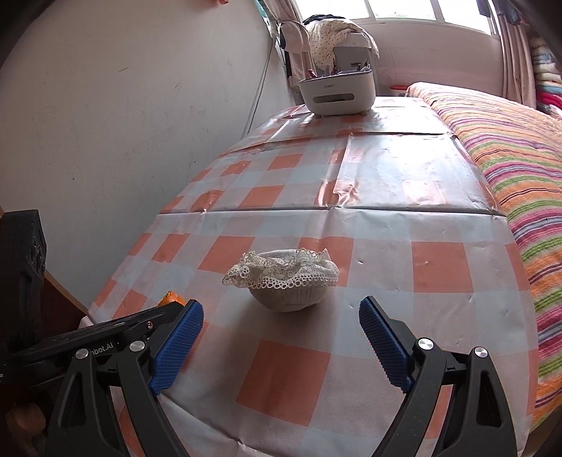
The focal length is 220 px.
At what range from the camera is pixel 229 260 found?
23.8 cm

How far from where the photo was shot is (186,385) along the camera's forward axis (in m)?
0.14

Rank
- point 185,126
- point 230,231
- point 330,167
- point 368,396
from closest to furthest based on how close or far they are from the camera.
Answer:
point 368,396 → point 230,231 → point 330,167 → point 185,126

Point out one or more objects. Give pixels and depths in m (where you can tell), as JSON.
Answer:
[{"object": "white organiser caddy", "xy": [337, 92], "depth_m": 0.475}, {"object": "orange peel", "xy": [170, 298], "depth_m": 0.163}, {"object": "white lace-trimmed cloth bowl", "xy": [287, 282]}, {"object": "striped blanket", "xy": [524, 169]}, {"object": "wall", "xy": [120, 122], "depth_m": 0.439}]

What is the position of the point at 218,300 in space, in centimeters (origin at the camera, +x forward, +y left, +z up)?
(20.0, 6.1, -6.9)

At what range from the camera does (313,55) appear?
4.368ft

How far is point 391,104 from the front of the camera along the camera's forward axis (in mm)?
535

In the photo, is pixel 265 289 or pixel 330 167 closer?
pixel 265 289

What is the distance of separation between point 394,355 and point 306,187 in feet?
0.84

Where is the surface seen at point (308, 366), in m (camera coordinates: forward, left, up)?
(0.130, -0.019, -0.095)

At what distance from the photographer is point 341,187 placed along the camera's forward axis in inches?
10.93

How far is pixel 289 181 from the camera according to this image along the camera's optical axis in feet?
1.08

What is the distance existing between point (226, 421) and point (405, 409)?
0.440 feet

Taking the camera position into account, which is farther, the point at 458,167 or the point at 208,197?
the point at 208,197

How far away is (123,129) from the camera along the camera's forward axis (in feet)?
1.48

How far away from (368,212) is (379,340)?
0.542ft

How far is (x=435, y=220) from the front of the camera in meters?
0.19

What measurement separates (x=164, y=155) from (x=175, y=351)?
669 millimetres
